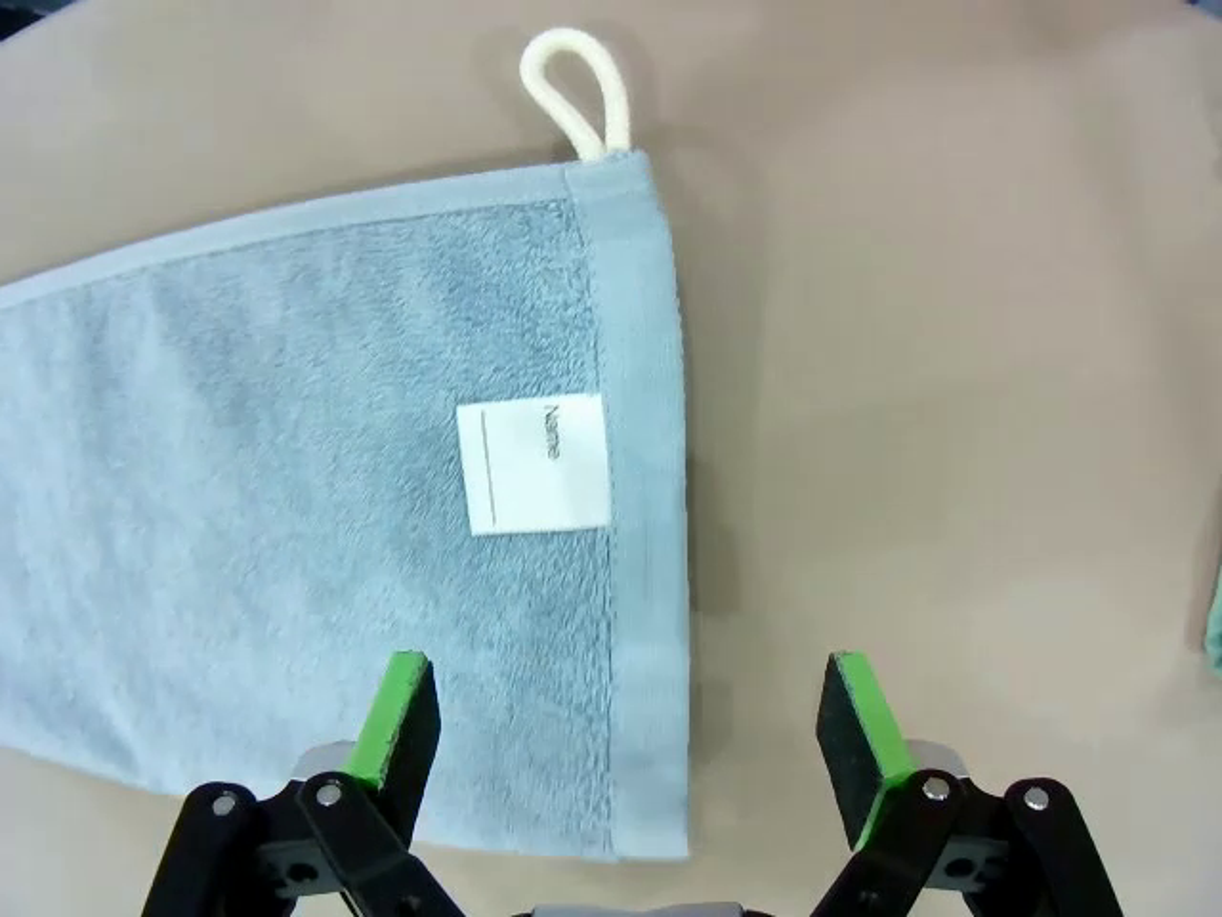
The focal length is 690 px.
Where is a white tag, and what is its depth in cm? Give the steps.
Pixel: (533, 467)
Endpoints: (463, 472), (607, 459)
Apparent size = sqrt((607 - 463)^2 + (472 - 459)^2) = 145 px
True size: about 3.5 cm
Distance = focal length * true size / apparent size = 690 * 3.5 / 145 = 16.7 cm
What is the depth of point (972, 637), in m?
0.174
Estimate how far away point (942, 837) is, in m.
0.083
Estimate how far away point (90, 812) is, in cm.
21.7
